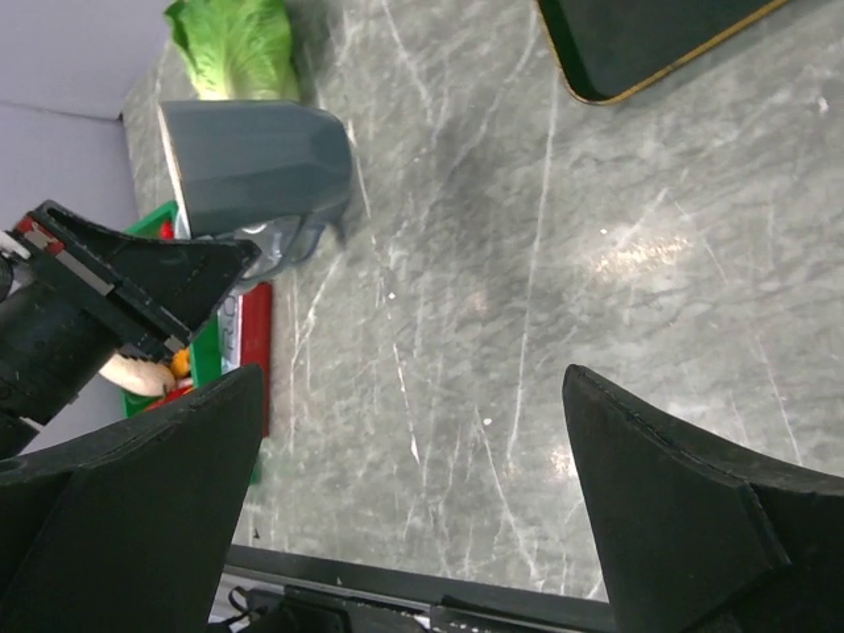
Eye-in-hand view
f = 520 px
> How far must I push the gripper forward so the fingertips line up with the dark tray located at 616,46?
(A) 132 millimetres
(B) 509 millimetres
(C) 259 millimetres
(C) 259 millimetres
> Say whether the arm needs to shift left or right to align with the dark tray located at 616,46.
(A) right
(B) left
(A) right
